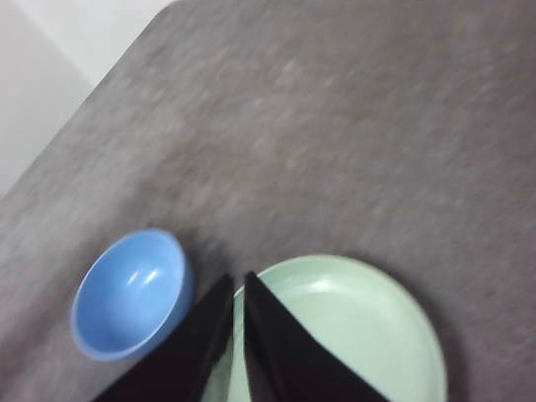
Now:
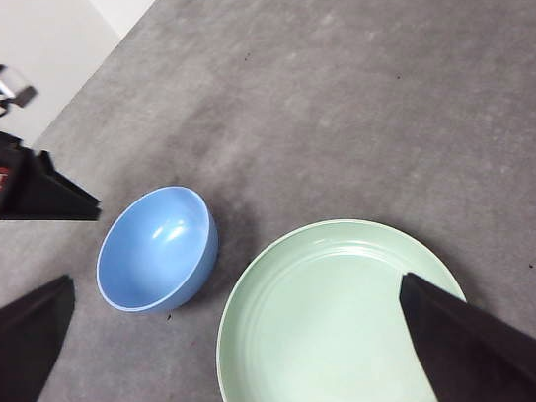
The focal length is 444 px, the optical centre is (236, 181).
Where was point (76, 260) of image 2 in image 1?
[52, 309]
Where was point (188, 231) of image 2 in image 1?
[162, 275]
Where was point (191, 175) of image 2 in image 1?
[165, 218]
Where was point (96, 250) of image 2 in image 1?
[71, 298]
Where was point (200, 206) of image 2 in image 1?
[175, 250]
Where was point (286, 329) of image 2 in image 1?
hidden
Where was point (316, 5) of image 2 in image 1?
[278, 54]
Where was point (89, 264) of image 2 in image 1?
[65, 312]
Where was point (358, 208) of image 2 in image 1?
[327, 244]
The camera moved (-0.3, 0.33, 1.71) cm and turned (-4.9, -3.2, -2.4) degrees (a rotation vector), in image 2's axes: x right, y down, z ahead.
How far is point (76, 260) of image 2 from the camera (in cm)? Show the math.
In image 1: (52, 309)
Lens distortion: small
Without the rotation = (52, 309) rotated by (4.9, 3.2, 2.4) degrees = (80, 260)
Shift in x = 80 − 76 = 4 px, too small to triangulate
Estimated depth ≈ 56.6 cm
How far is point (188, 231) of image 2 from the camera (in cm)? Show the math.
In image 1: (162, 275)
Lens distortion: small
Without the rotation = (162, 275) rotated by (4.9, 3.2, 2.4) degrees = (185, 233)
Shift in x = 185 − 188 = -3 px, too small to triangulate
Estimated depth ≈ 49.1 cm
